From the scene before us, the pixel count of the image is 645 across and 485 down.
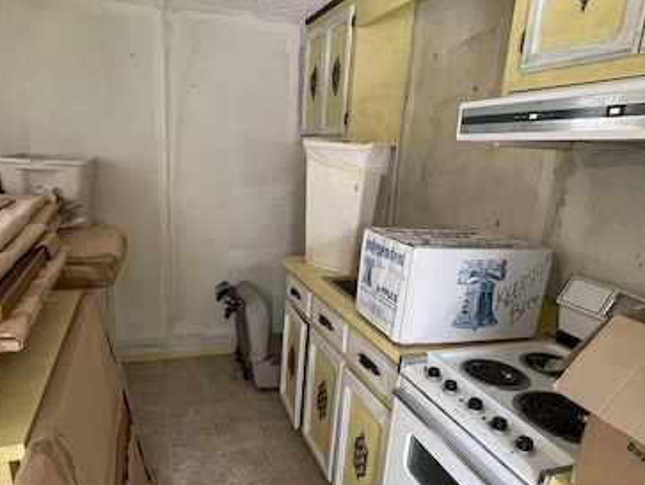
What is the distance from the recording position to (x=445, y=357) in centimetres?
131

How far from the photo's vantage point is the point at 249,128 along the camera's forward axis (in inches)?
120

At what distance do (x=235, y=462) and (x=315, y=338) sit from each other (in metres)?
0.73

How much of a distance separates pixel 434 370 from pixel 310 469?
1160mm

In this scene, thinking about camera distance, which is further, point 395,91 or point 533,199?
point 395,91

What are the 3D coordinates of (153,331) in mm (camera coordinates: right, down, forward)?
(-1176, 632, 3073)

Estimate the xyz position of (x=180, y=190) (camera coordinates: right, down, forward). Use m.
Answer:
(-0.93, -0.32, 2.98)

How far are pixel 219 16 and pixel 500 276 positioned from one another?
2.37 meters

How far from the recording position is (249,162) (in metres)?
3.10

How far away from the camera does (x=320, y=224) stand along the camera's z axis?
2.30 metres

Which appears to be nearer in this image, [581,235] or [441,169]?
[581,235]

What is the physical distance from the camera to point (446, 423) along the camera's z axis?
108cm

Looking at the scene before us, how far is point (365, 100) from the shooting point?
96.1 inches

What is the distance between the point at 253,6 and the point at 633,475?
2.91 metres

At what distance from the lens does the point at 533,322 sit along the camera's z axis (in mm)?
1543

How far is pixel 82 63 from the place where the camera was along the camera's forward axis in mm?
2659

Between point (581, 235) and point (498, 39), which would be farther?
point (498, 39)

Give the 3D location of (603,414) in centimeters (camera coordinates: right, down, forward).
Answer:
(43, 27, 68)

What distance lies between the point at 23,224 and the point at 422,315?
3.91 feet

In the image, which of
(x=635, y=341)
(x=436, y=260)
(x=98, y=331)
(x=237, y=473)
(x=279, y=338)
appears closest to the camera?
(x=635, y=341)

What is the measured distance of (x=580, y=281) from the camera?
143 cm

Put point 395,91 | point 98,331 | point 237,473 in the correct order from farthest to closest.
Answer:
point 395,91 > point 237,473 > point 98,331

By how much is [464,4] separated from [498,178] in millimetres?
763
